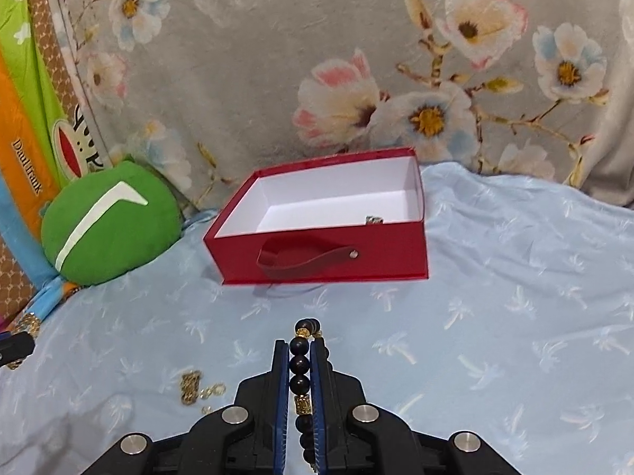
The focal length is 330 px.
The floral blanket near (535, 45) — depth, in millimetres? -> 355 millimetres
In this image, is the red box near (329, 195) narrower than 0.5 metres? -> yes
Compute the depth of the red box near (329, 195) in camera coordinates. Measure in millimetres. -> 656 millimetres
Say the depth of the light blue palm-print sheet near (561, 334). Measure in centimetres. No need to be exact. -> 28 centimetres
